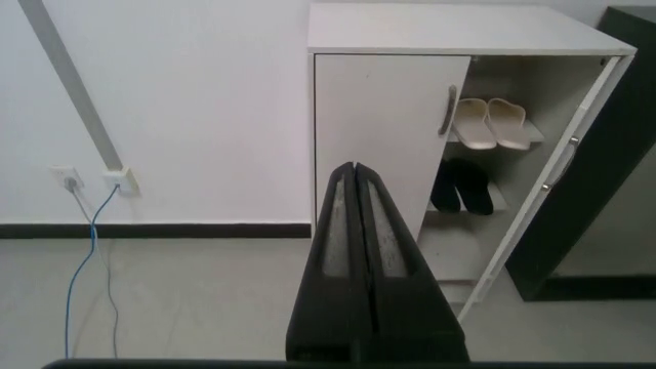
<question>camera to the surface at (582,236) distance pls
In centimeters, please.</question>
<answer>About 87.0 centimeters</answer>
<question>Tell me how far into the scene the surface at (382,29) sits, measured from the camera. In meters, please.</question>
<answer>About 0.604 meters</answer>
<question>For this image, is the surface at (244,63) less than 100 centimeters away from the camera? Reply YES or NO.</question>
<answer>YES</answer>
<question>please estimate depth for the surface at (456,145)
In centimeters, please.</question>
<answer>About 101.7 centimeters</answer>
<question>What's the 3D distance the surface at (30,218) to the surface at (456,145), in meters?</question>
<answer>About 1.499 meters</answer>
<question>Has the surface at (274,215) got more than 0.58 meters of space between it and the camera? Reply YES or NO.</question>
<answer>YES</answer>
